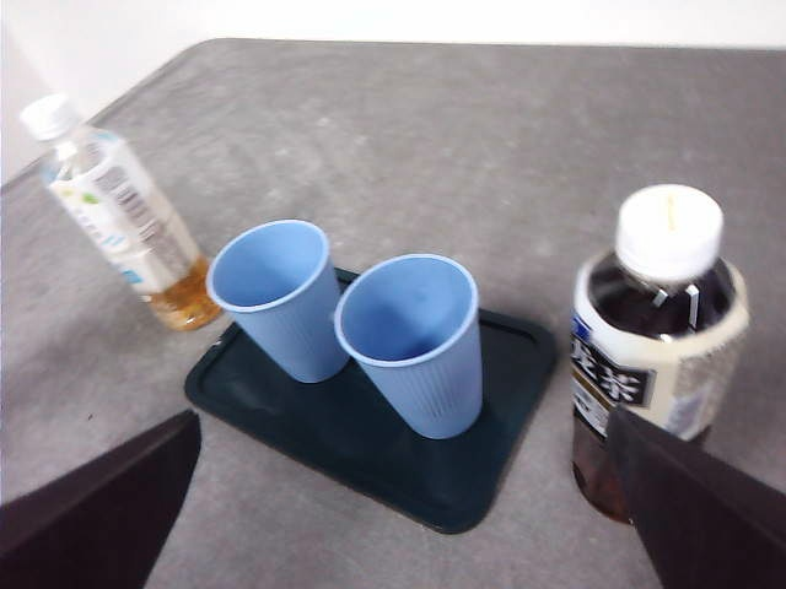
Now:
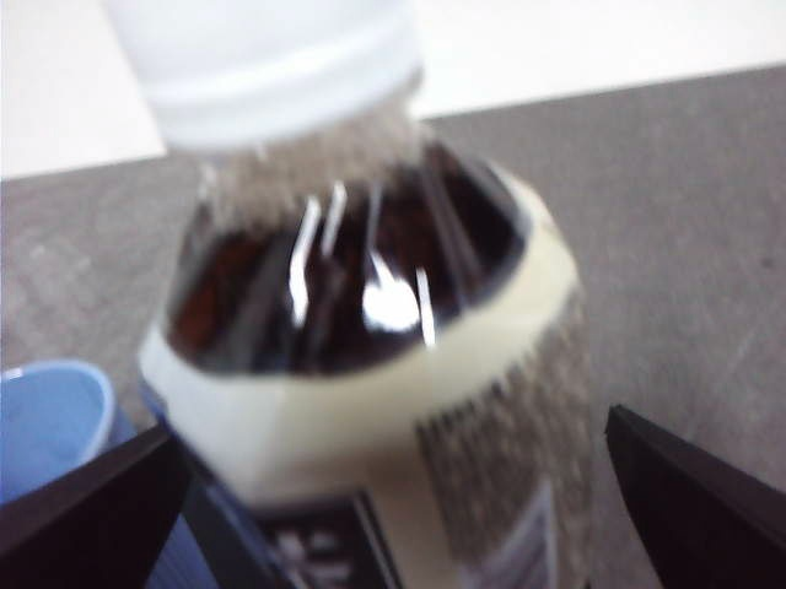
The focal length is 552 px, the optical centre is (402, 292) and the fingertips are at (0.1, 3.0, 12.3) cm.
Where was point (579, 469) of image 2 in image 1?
[724, 379]
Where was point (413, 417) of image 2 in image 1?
[679, 355]
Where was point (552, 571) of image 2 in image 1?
[701, 409]
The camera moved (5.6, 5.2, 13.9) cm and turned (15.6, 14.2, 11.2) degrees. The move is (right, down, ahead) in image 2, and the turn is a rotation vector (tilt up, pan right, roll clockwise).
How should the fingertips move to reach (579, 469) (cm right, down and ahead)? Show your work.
In image 1: (724, 379)
Lens distortion: small, but the point shifts too little to triangulate reliably
Depth by eye ≈ 12.2 cm
Right of the camera = (x - centre x) × depth / focal length = (579 - 402) × 12.2 / 552 = 3.9 cm
Down from the camera = (y - centre y) × depth / focal length = (469 - 292) × 12.2 / 552 = 3.9 cm
Offset = (right, down, depth) - fingertips = (3.9, 3.9, 12.2) - (0.1, 3.0, 12.3) = (3.8, 0.9, -0.1) cm
Is that point where the fingertips would close? maybe
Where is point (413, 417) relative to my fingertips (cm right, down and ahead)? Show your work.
In image 1: (679, 355)
Lens distortion: small
Without the rotation = (679, 355) rotated by (-15.6, -14.2, -11.2) degrees = (555, 461)
Shift in x = 555 - 413 = 142 px
Pixels from centre = 555 - 402 = 153 px
Depth = (focal length × move right - pixels from centre × move ahead) / shift = (552 × 5.6 - 153 × 13.9) / 142 = (3091.2 - 2126.7) / 142 = 964.5 / 142 = 6.8 cm
Right of the camera = (x - centre x) × depth / focal length = (413 - 402) × 6.8 / 552 = 0.1 cm
Down from the camera = (y - centre y) × depth / focal length = (417 - 292) × 6.8 / 552 = 1.5 cm
Offset = (right, down, depth) - fingertips = (0.1, 1.5, 6.8) - (0.1, 3.0, 12.3) = (0.0, -1.5, -5.5) cm
Is that point where the fingertips would close? no
